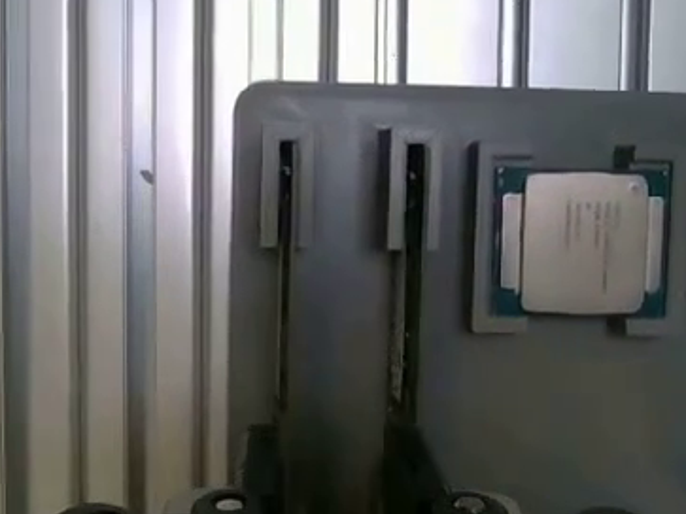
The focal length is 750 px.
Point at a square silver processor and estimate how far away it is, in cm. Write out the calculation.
Position in the image: (586, 267)
Endpoints: (583, 172), (583, 314)
Apparent size = 314 − 172 = 142 px
Physical size ≈ 4.2 cm
Depth = focal length × physical size ÷ apparent size = 750 × 4.2 ÷ 142 = 22.2 cm
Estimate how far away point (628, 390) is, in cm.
23.6
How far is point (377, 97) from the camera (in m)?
0.232
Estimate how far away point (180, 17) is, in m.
0.239
